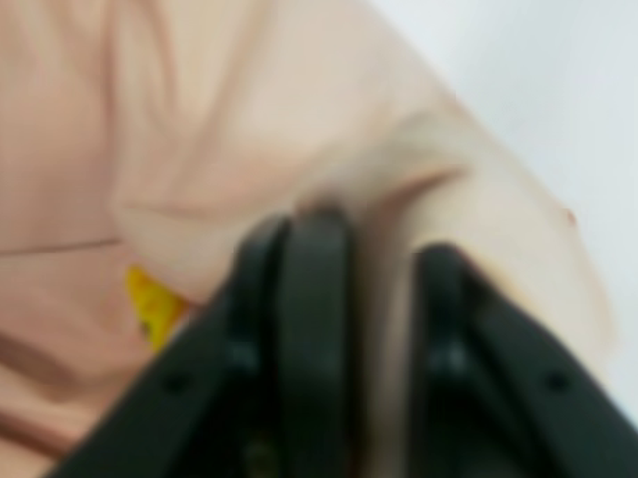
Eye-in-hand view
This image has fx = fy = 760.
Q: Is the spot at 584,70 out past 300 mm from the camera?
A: yes
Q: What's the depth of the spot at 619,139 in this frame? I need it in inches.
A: 14.0 in
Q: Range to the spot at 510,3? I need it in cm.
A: 37.6 cm
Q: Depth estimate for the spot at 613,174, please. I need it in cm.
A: 34.7 cm
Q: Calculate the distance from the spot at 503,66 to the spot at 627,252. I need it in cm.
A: 10.5 cm
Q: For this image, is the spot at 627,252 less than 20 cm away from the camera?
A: no
